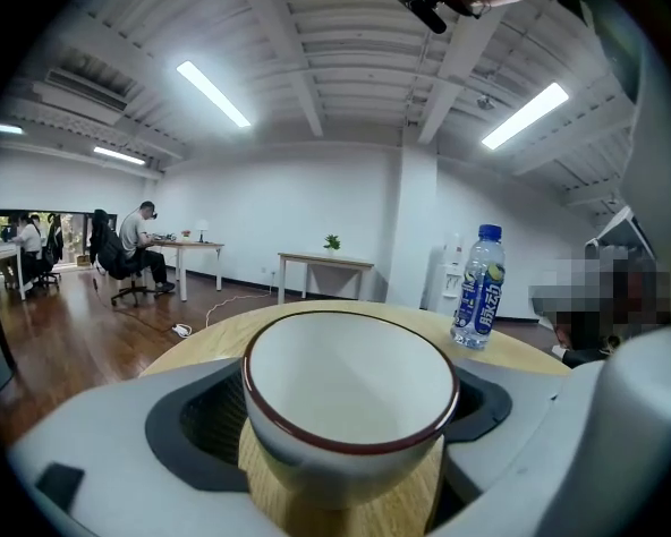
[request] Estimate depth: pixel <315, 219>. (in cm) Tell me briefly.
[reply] In this image, the depth of pixel <315, 219> is roughly 263.9 centimeters.
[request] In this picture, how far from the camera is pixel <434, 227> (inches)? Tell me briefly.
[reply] The camera sees pixel <434, 227> at a depth of 93.6 inches.
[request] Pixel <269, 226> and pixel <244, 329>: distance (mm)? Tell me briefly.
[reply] Between pixel <269, 226> and pixel <244, 329>, the distance is 2810 millimeters.
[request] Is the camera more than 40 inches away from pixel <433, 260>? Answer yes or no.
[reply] yes
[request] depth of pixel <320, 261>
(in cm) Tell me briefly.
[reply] From the viewpoint of this photo, pixel <320, 261> is 165.5 centimeters away.
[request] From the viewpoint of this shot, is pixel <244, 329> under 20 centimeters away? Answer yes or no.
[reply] no
